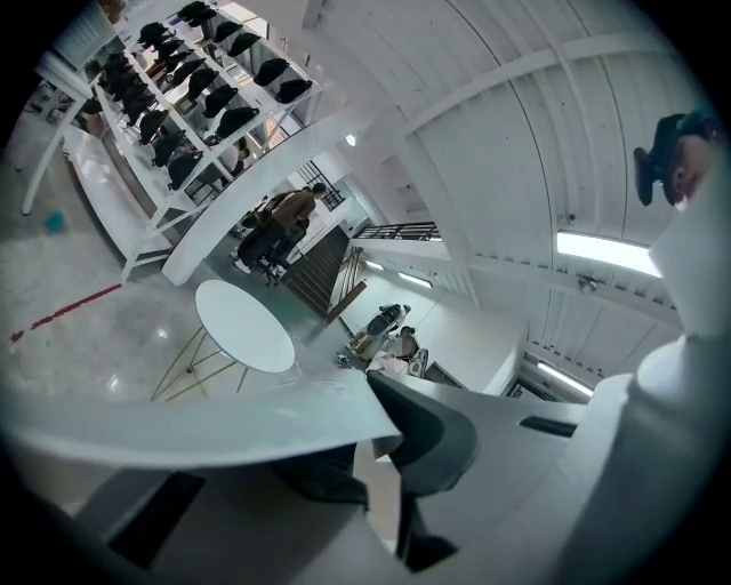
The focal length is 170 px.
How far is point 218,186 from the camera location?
2197 mm

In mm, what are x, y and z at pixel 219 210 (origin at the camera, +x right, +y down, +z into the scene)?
(-1180, -644, 1102)

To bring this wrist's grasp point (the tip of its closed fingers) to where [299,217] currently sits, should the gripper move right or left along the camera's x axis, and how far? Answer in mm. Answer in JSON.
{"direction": "left", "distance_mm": 840}

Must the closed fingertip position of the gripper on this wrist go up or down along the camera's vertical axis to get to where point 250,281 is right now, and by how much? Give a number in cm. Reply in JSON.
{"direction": "up", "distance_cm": 16.0}

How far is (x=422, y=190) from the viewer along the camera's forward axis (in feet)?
6.316

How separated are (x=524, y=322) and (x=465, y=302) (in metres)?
1.252

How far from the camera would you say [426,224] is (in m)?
4.361

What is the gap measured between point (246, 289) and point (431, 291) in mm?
3847

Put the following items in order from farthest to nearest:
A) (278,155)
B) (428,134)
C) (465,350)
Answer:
(465,350) > (428,134) > (278,155)

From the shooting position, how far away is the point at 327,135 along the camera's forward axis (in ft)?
4.123

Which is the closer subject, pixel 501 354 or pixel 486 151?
pixel 486 151

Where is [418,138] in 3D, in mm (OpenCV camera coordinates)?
(620, -1743, 1586)

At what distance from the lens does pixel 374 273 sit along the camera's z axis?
6.346 meters

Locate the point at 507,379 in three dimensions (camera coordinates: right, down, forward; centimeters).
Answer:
(296.3, 187.5, 277.0)

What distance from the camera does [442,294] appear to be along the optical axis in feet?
12.806

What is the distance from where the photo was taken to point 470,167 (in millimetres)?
1445

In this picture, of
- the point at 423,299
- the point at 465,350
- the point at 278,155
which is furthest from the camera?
the point at 423,299

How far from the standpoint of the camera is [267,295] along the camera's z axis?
220.3 cm

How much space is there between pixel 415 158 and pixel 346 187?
7023 millimetres

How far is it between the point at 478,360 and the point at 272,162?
3.719 metres

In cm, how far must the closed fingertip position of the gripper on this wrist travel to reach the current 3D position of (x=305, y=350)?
202.9

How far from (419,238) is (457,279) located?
59.10 inches

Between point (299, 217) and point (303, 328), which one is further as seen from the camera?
point (303, 328)

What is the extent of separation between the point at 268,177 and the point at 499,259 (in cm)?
284.3

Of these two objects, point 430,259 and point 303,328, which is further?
point 430,259

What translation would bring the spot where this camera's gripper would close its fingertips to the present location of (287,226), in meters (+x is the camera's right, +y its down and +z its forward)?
(-0.995, -0.856, 1.928)

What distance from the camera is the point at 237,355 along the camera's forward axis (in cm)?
48.3
